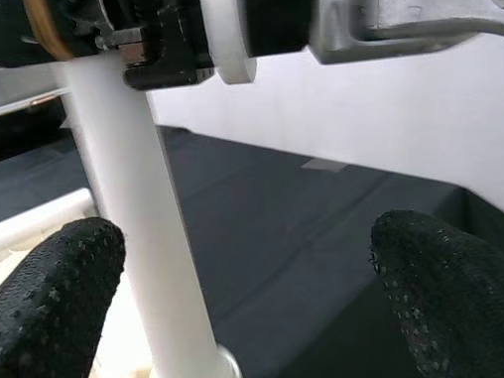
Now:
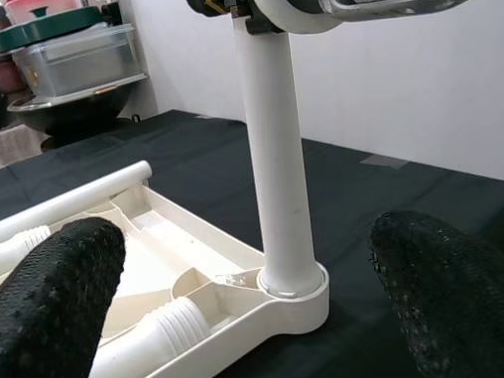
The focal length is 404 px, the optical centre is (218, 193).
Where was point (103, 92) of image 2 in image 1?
[41, 103]
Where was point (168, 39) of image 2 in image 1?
hidden
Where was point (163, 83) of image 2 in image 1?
hidden
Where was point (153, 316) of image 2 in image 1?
hidden
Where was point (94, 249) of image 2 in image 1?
on the gripper
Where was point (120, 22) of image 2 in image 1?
hidden
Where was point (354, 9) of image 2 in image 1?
moved
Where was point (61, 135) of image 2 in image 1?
out of view
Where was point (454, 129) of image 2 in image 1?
[389, 130]
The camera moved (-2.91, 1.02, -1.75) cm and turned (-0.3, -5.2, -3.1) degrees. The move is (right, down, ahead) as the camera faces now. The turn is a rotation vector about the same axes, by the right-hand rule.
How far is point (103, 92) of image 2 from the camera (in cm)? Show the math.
In image 1: (41, 103)
Lens distortion: small
Corrected for the turn = (41, 103) rotated by (0.3, 5.2, 3.1) degrees = (88, 96)
Shift in x = 88 - 103 = -15 px
Pixels from centre = 88 - 218 = -130 px
Depth = (focal length × move right - pixels from centre × move ahead) / shift = (404 × (-2.91) - (-130) × (-1.75)) / (-15) = (-1175.64 - 227.5) / (-15) = -1403.14 / (-15) = 93.5 cm
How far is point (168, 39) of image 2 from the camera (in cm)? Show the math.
In image 1: hidden, so can't triangulate
Estimated depth ≈ 86.9 cm
